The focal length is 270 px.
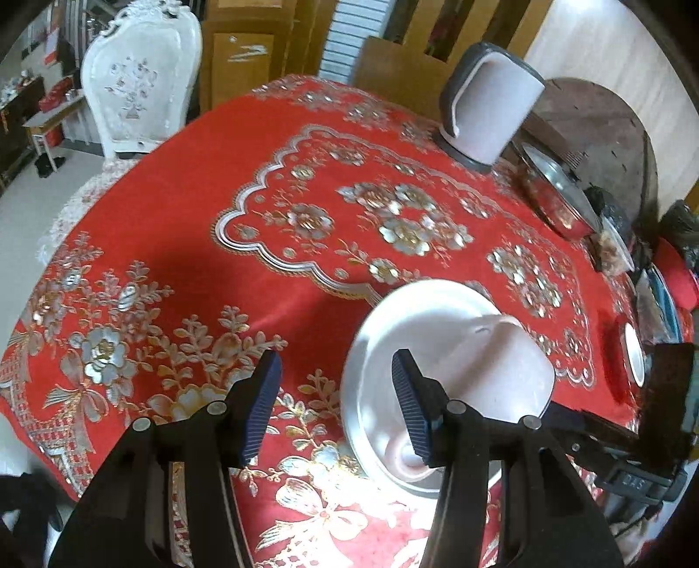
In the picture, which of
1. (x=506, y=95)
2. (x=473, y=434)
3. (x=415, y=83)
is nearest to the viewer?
(x=473, y=434)

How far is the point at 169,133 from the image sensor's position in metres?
0.56

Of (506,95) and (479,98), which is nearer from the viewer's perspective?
(506,95)

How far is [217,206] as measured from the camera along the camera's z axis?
0.803ft

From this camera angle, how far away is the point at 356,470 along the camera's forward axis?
0.517ft

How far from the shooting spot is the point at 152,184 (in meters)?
0.24

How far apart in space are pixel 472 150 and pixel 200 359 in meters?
0.52

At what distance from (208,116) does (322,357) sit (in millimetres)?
407

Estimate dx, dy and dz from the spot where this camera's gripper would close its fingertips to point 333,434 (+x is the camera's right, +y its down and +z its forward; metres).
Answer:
(-0.002, 0.069, 0.038)

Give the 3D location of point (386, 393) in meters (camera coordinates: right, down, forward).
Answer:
(0.030, 0.064, 0.151)

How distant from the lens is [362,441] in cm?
12.1

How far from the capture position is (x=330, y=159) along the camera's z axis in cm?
32.5

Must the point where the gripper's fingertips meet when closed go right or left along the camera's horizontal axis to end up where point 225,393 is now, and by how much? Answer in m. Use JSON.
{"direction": "left", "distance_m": 0.076}

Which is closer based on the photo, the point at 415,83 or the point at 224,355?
the point at 224,355

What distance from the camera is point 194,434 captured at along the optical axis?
6.1cm

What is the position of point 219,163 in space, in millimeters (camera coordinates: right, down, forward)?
(-140, -148, 279)

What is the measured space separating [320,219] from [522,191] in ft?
1.62

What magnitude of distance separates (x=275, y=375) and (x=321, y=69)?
1150 mm

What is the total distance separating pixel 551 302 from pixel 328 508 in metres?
0.38

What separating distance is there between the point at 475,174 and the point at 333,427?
0.47 metres

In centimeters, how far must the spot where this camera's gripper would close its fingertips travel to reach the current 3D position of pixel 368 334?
2.7

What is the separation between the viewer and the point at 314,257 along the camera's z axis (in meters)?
0.24

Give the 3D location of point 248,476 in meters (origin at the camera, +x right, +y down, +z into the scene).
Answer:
(-0.058, 0.127, 0.140)

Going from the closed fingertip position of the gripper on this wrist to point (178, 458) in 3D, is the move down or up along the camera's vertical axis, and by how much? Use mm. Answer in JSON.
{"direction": "down", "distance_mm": 19}

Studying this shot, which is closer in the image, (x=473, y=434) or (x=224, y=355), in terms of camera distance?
(x=473, y=434)

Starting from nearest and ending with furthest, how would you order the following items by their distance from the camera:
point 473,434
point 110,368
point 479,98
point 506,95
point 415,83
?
1. point 473,434
2. point 110,368
3. point 506,95
4. point 479,98
5. point 415,83

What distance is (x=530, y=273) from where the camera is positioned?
31.6cm
